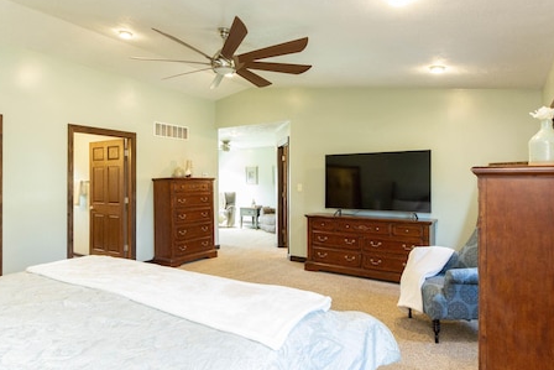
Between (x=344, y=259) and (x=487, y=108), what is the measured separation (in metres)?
2.59

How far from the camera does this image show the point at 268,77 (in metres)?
5.40

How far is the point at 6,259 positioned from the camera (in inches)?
152

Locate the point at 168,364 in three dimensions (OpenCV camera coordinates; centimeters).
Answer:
(-35, 57, 119)

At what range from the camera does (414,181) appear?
5131 millimetres

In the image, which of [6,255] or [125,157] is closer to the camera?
[6,255]

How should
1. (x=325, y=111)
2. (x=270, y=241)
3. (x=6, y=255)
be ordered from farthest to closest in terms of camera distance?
(x=270, y=241)
(x=325, y=111)
(x=6, y=255)

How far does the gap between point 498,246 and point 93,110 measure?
15.6ft

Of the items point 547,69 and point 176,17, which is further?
point 547,69

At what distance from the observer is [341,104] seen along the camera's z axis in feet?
19.1

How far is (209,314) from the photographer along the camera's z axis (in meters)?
1.62

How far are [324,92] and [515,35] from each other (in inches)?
125

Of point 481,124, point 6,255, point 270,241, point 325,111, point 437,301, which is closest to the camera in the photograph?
point 437,301

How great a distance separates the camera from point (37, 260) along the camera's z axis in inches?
164

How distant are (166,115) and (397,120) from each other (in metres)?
3.49

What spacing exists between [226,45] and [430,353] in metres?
2.82

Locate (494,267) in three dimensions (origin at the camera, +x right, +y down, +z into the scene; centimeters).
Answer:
(90, 35, 170)

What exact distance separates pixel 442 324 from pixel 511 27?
97.8 inches

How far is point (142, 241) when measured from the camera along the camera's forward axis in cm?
562

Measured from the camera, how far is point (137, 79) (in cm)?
544

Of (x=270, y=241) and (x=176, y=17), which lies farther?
(x=270, y=241)

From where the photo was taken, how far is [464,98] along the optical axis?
5.02 m

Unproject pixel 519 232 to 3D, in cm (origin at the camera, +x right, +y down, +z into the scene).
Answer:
(99, 19, 167)
